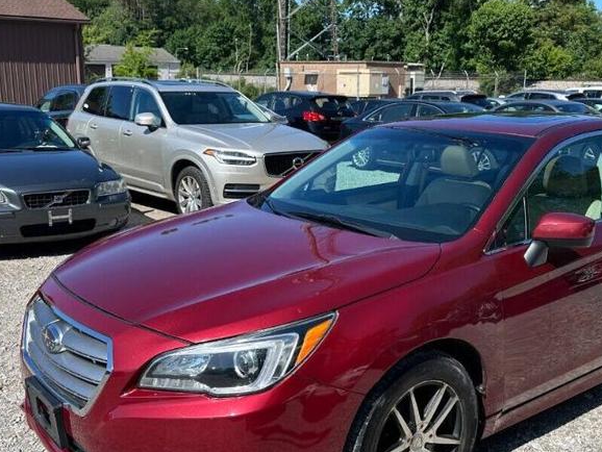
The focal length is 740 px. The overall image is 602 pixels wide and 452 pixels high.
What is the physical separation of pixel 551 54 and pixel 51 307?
59041 mm

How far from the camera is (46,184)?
723 centimetres

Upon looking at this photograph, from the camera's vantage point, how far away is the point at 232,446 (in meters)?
2.45

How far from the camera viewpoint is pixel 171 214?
10.0 metres

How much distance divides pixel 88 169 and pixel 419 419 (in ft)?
18.5

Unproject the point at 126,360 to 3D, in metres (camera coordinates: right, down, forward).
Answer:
(-0.60, 0.46, 2.59)

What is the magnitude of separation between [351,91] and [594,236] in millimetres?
39451

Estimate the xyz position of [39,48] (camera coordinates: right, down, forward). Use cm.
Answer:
(-1025, -698, 2999)

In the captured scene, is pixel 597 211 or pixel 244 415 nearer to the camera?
pixel 244 415

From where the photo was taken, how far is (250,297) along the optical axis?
2710 millimetres

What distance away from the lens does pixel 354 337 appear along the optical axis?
260 centimetres

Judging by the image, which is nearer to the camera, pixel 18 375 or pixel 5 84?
pixel 18 375

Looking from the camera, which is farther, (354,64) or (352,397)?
(354,64)

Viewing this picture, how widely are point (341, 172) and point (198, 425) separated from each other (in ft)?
6.86

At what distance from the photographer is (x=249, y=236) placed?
3401mm

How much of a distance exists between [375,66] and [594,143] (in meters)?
39.3

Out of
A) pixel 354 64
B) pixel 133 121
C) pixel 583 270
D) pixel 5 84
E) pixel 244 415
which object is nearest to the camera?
pixel 244 415

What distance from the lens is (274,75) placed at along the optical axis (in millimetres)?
57282

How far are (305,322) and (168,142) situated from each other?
703 centimetres

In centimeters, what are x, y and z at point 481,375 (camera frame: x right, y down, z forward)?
(77, 63, 308)

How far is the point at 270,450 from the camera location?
247cm

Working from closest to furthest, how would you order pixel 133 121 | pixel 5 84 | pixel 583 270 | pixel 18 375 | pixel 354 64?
pixel 583 270
pixel 18 375
pixel 133 121
pixel 5 84
pixel 354 64

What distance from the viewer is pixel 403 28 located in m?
68.9
